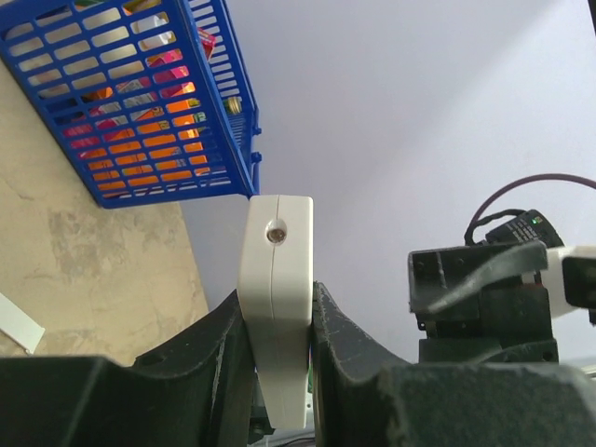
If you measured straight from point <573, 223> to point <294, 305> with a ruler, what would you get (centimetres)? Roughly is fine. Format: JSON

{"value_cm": 88}

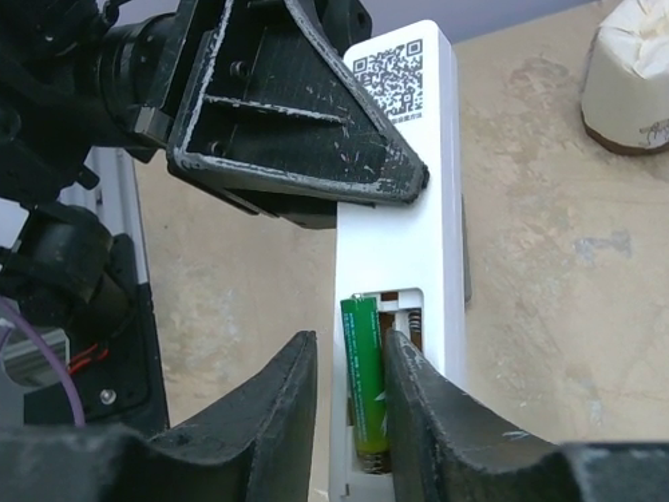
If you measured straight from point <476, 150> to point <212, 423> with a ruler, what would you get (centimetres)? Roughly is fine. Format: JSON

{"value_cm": 55}

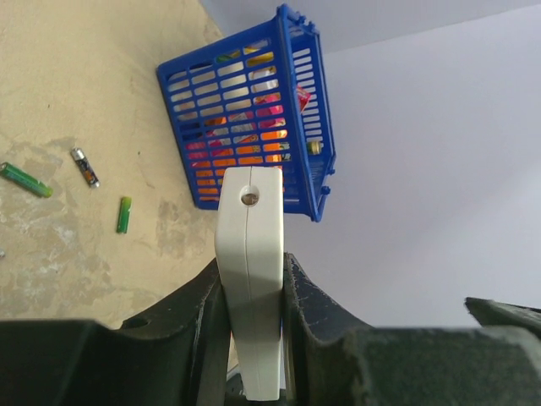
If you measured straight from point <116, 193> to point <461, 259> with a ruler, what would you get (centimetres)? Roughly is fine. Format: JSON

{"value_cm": 70}

